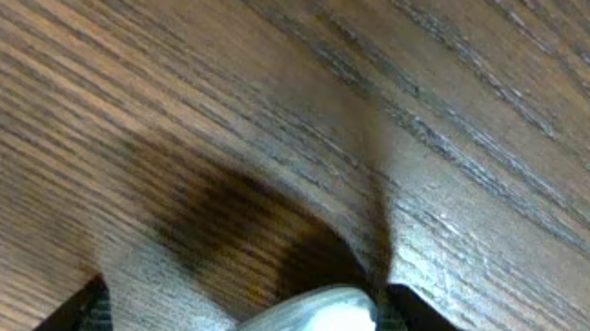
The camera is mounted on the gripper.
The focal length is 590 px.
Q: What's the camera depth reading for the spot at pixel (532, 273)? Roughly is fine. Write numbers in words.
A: eleven centimetres
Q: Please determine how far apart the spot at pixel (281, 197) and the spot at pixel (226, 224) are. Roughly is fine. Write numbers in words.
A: one centimetre
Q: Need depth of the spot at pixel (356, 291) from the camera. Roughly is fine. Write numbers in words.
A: ten centimetres
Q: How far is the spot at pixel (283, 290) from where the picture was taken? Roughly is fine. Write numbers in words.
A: ten centimetres
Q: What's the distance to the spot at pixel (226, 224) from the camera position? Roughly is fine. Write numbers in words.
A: nine centimetres
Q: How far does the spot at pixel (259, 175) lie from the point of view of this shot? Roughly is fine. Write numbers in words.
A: nine centimetres
